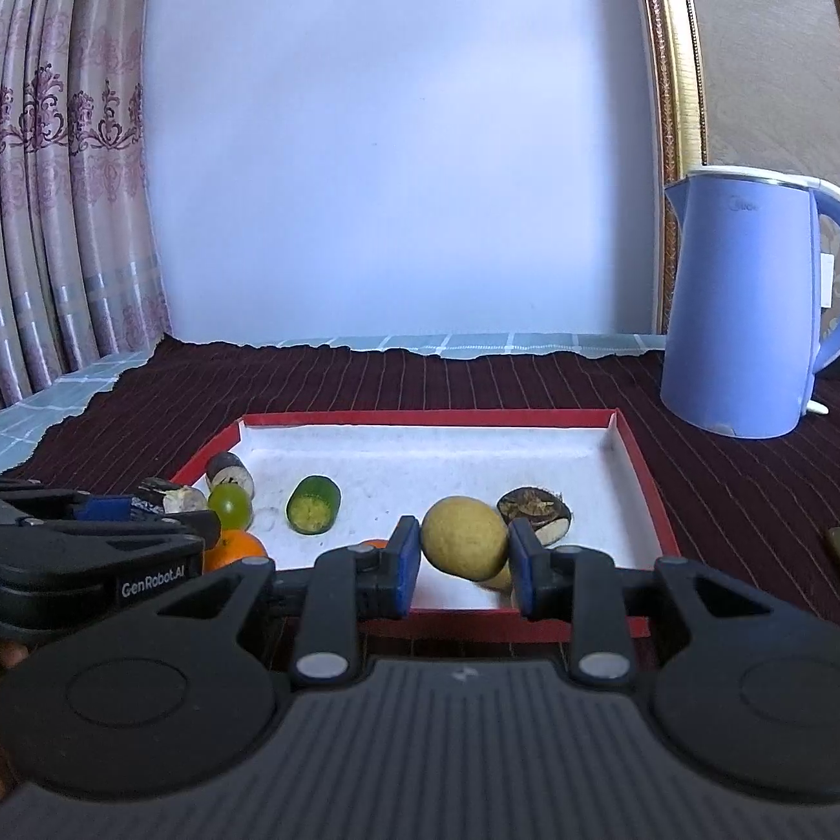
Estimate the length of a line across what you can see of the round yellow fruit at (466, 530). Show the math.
Actual size ≈ 2.3 cm
Opposite edges: (454, 575), (476, 499)
Apparent size = √((476 - 454)² + (575 - 499)²) = 79 px
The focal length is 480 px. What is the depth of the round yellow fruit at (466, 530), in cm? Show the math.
Depth = focal length × actual size / apparent size = 480 × 2.3 / 79 = 14.0 cm
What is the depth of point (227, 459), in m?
0.326
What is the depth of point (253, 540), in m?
0.251
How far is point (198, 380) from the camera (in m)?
0.597
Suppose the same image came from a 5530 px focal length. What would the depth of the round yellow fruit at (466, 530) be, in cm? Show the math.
Depth = focal length × actual size / apparent size = 5530 × 2.3 / 79 = 161.0 cm
